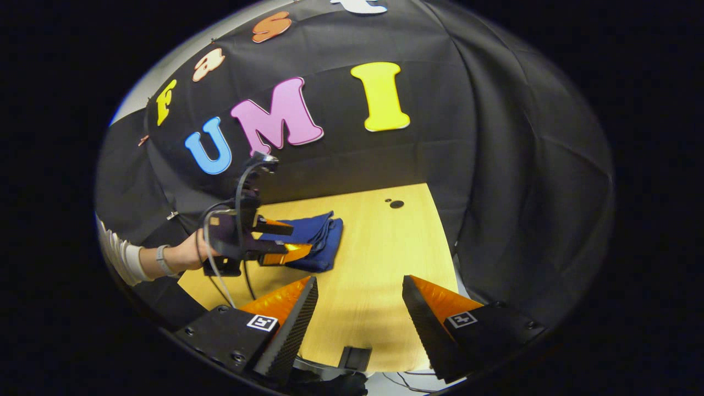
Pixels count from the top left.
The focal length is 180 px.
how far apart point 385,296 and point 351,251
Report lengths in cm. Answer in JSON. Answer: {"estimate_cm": 19.2}
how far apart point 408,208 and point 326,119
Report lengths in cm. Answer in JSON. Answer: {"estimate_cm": 46.5}
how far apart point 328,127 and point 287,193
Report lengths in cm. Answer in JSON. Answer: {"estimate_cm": 39.7}
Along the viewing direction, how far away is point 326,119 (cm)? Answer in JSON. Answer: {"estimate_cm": 56.6}
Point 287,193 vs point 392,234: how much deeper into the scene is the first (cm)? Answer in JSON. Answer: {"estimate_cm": 26.5}
